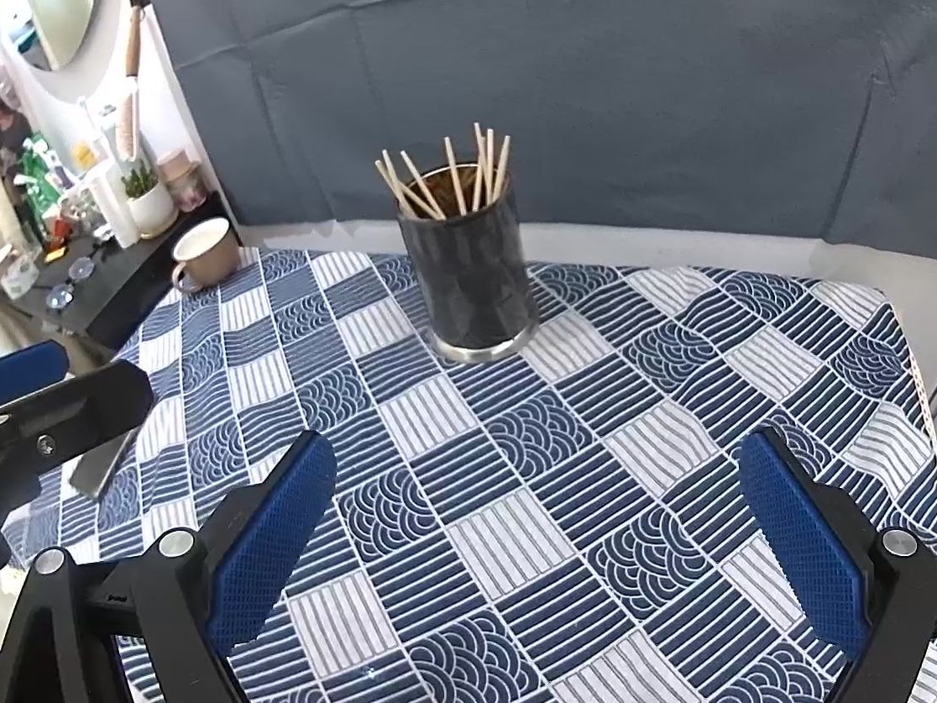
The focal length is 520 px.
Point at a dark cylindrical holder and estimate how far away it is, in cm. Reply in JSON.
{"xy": [469, 258], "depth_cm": 43.3}
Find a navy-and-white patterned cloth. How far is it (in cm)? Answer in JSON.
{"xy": [534, 614], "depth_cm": 31.0}
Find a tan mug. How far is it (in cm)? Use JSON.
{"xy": [207, 250], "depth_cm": 62.9}
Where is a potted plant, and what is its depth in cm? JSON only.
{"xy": [147, 196], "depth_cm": 66.2}
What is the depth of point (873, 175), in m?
0.48
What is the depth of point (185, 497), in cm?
39.8
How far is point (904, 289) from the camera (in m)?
0.55
